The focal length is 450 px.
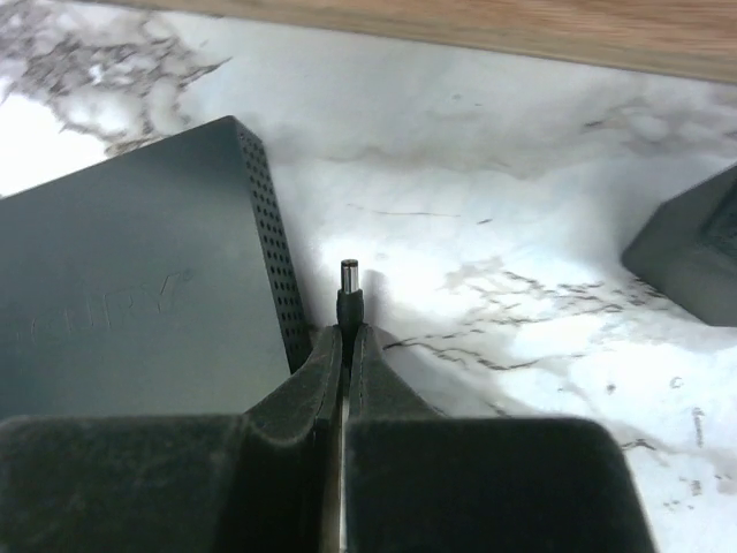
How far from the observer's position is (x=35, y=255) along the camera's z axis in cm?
14.7

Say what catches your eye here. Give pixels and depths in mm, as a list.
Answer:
- plug (348, 287): 141 mm
- switch (127, 265): 141 mm

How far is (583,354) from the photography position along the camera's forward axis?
0.461 ft

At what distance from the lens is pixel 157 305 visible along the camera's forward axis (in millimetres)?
138

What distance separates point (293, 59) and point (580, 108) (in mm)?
103

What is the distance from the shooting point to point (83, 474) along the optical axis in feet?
0.10

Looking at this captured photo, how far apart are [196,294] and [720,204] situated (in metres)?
0.14

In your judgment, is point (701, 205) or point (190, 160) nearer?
point (701, 205)

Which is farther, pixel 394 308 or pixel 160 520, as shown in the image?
pixel 394 308

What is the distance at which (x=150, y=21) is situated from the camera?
180mm

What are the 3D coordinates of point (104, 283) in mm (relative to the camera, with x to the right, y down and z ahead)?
(-85, 2, 142)

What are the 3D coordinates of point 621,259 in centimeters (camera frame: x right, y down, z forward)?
(7.8, -0.6, 14.0)

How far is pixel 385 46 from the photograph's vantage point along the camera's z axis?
0.526 feet

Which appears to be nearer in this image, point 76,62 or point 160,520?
point 160,520

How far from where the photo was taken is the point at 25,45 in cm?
19.0

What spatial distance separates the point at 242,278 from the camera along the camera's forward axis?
5.33 inches

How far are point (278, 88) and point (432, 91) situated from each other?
2.25 inches

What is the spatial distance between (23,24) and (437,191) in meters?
0.19
